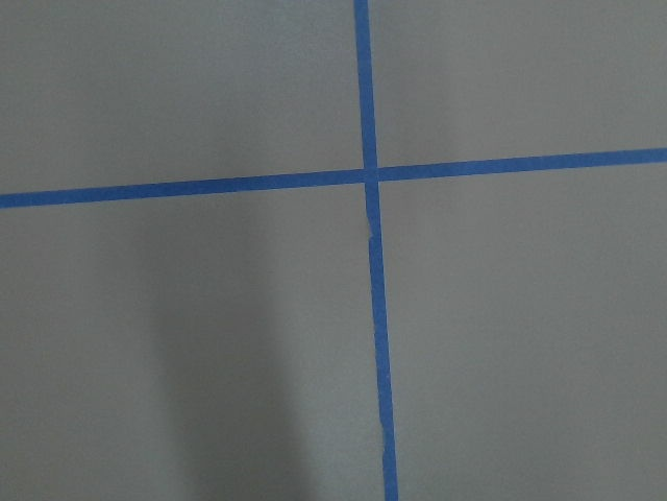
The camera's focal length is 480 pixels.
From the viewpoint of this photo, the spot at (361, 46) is 342mm away.
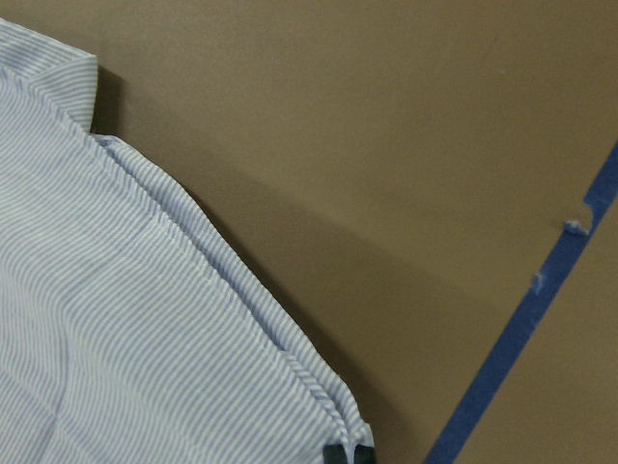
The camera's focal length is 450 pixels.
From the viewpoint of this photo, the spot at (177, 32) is 214mm away.
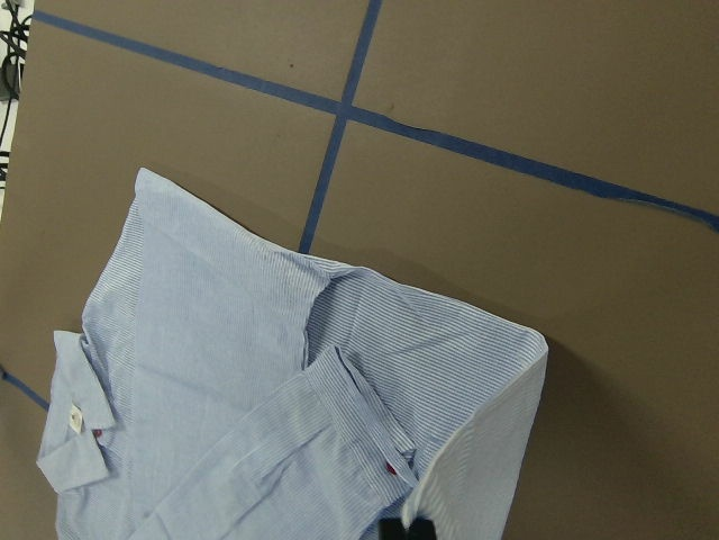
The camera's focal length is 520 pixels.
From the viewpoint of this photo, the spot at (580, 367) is 328mm away.
